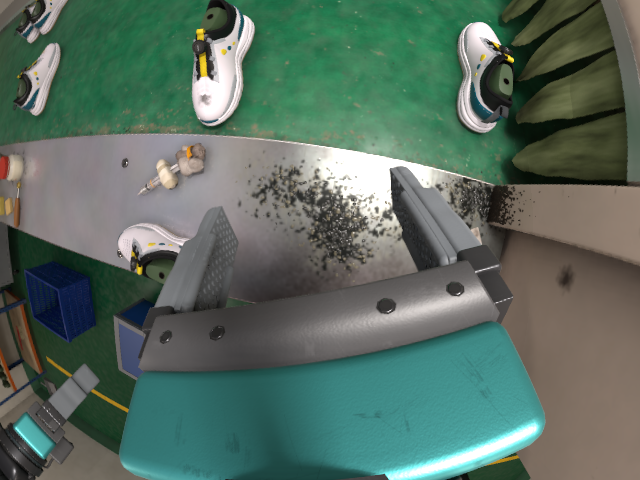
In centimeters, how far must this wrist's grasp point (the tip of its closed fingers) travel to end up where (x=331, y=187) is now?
27.6

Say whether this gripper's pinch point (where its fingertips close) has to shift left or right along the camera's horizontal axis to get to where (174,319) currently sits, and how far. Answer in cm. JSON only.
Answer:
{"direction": "left", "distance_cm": 3.7}

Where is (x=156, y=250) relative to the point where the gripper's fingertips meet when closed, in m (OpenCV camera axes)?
(-0.247, 0.035, 0.217)

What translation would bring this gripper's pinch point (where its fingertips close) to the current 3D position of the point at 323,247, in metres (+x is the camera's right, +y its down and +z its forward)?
(0.012, 0.031, 0.284)

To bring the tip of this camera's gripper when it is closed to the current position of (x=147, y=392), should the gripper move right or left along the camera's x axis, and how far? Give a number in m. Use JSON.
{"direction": "left", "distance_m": 0.037}

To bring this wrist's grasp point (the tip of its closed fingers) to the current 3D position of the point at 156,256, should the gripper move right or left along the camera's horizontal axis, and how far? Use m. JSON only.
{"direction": "left", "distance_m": 0.240}

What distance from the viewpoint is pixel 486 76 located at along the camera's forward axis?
30.0 cm

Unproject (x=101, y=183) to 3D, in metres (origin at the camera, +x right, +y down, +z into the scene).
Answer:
(-0.467, -0.121, 0.441)

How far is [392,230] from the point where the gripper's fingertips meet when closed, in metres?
0.300

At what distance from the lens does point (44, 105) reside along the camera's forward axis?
41.2 cm

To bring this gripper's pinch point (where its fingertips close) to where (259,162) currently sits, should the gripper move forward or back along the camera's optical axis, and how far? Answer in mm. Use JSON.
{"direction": "forward", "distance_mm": 267}

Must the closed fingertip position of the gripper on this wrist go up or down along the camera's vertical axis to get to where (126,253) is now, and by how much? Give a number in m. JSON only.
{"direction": "down", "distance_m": 0.043}

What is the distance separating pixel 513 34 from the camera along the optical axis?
0.344m

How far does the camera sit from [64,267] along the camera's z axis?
132.4cm

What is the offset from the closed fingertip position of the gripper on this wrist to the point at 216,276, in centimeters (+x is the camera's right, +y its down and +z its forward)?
(-4.4, 3.6, -2.8)

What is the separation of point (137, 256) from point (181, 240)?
85 mm

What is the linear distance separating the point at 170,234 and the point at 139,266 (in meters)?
0.101

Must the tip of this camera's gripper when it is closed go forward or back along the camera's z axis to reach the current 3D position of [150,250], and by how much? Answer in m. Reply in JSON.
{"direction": "forward", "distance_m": 0.213}

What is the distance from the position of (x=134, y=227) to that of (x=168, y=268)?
0.146 metres

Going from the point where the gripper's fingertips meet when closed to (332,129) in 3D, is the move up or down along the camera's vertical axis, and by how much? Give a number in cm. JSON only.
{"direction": "up", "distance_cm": 15.7}
